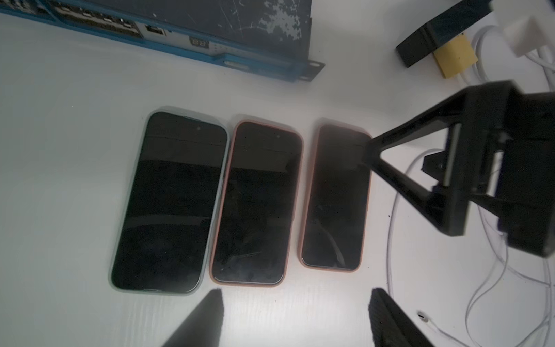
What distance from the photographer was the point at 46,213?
201 millimetres

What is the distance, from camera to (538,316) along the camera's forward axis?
1.049ft

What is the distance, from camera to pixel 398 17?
0.297 meters

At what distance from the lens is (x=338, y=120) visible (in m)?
0.267

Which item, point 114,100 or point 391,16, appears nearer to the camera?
point 114,100

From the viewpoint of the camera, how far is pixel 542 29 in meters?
0.099

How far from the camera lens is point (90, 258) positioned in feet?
0.674

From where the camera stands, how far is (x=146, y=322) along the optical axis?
211mm

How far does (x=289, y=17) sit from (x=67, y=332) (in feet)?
1.025

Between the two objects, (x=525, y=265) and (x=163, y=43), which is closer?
(x=163, y=43)

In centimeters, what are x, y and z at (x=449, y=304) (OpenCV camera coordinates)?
(22.6, 16.0, 28.4)

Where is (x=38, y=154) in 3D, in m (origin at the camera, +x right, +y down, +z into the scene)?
(-0.194, -0.015, 0.203)

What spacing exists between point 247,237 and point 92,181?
0.461ft

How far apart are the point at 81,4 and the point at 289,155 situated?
198mm

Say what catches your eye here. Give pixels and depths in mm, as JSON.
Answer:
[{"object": "white worktop", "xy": [57, 176], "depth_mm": 204}]

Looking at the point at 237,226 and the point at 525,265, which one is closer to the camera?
the point at 237,226

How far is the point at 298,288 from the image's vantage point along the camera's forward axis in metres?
0.243

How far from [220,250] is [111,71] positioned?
183 millimetres
